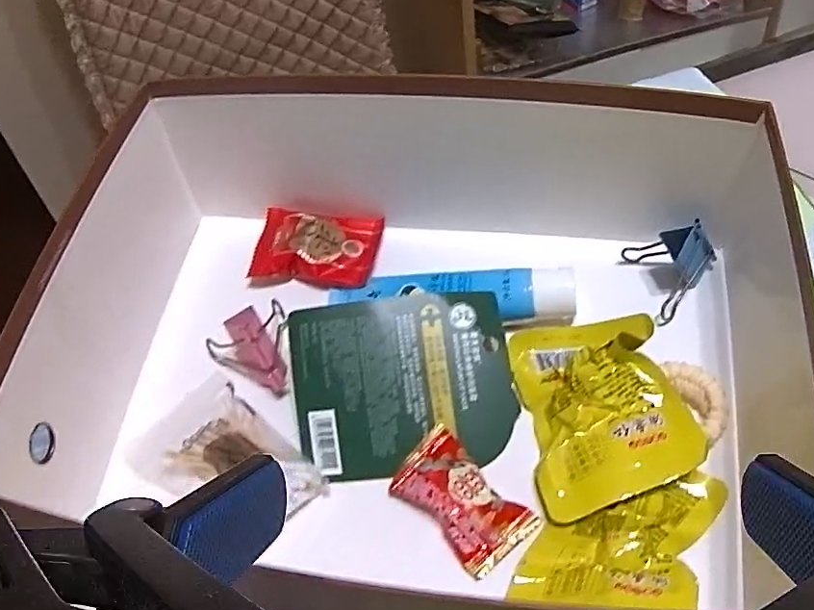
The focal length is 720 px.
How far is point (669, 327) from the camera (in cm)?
39.2
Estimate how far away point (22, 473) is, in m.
0.265
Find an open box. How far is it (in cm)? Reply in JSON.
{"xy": [452, 159], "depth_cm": 38.6}
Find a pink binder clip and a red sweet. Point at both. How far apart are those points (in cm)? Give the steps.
Pink binder clip: at (248, 343), depth ≈ 35.2 cm
Red sweet: at (461, 502), depth ≈ 31.9 cm
Gap across the image ≈ 13.2 cm
Depth gap = 35.2 - 31.9 = 3.3 cm
Straight-line distance = sqrt(gap across the image^2 + depth gap^2) = sqrt(13.2^2 + 3.3^2) = 13.6 cm
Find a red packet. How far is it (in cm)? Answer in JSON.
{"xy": [317, 242], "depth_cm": 40.8}
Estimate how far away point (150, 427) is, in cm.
35.4
